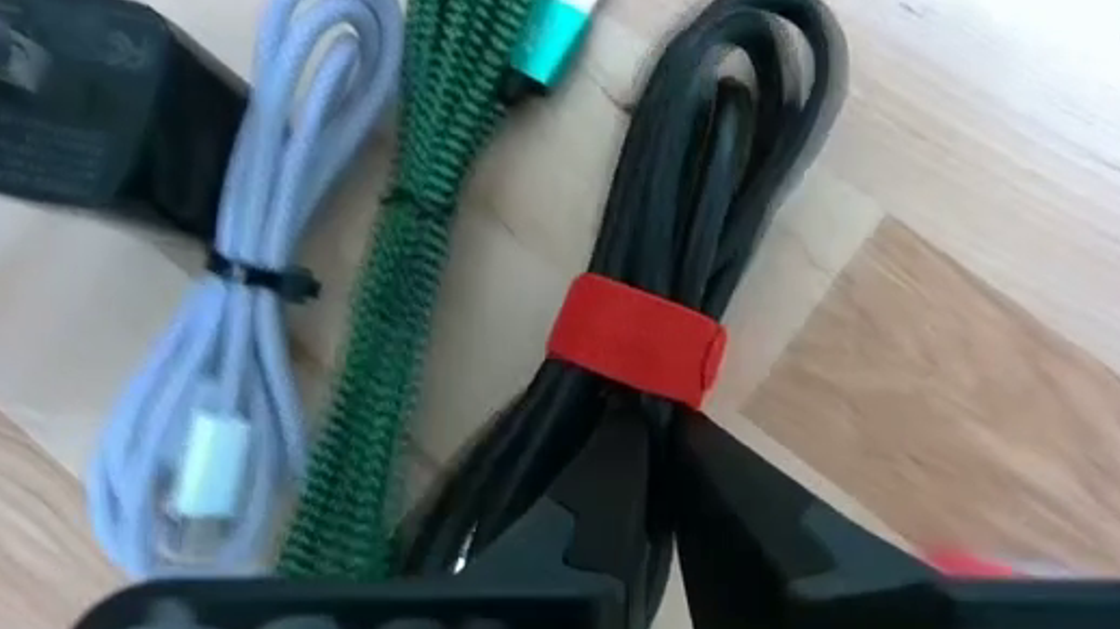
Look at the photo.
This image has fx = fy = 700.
<question>How much is the width of the red strap? (Unit: inches)</question>
<answer>Roughly 0.6 in</answer>
<question>If I'm looking through this camera, how far away is the black plug? (Unit: inches)</question>
<answer>Roughly 3.9 in</answer>
<question>Quick question, how long is the red strap? (Unit: inches)</question>
<answer>Roughly 1.0 in</answer>
